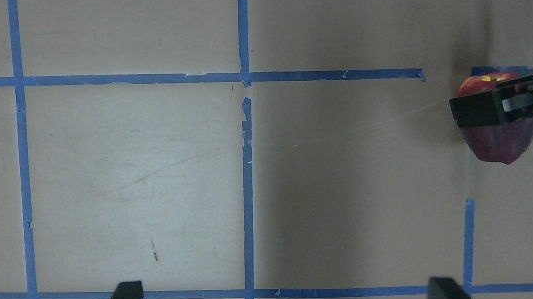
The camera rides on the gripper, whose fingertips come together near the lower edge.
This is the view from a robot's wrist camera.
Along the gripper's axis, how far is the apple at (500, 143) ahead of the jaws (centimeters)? roughly 27.3 cm
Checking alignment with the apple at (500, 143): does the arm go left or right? right
